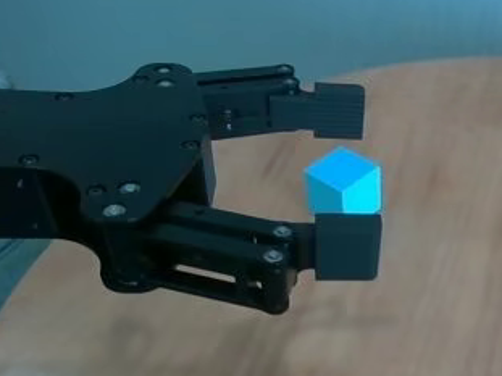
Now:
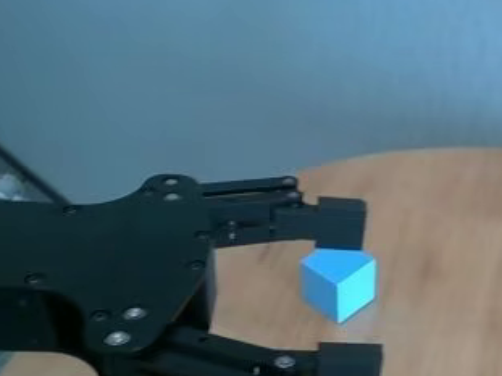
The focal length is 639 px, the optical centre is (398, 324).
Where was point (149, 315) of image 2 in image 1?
[145, 190]
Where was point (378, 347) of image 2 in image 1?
[377, 217]
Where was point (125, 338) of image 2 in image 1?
[121, 210]
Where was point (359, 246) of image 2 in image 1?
[359, 137]
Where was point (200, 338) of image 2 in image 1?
[197, 211]
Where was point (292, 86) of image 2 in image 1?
[293, 8]
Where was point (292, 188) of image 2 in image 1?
[289, 75]
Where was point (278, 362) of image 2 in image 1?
[276, 231]
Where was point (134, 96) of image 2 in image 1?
[133, 30]
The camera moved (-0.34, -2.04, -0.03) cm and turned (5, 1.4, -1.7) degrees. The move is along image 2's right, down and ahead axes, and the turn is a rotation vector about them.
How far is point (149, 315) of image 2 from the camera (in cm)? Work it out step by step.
In image 1: (145, 190)
Lens distortion: small
With the camera's turn undone = (145, 190) rotated by (-5, -1.4, 1.7) degrees = (134, 239)
Parallax in y = 239 - 315 = -76 px
Pixels from centre = 239 - 324 = -85 px
Depth = (focal length * move down - pixels from centre * move ahead) / parallax = (639 * (-2.04) - (-85) * (-0.03)) / (-76) = (-1303.56 - 2.55) / (-76) = -1306.11 / (-76) = 17.2 cm
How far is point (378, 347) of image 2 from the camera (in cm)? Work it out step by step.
In image 1: (377, 217)
Lens distortion: small
With the camera's turn undone = (377, 217) rotated by (-5, -1.4, 1.7) degrees = (364, 273)
Parallax in y = 273 - 347 = -74 px
Pixels from centre = 273 - 324 = -51 px
Depth = (focal length * move down - pixels from centre * move ahead) / parallax = (639 * (-2.04) - (-51) * (-0.03)) / (-74) = (-1303.56 - 1.53) / (-74) = -1305.09 / (-74) = 17.6 cm
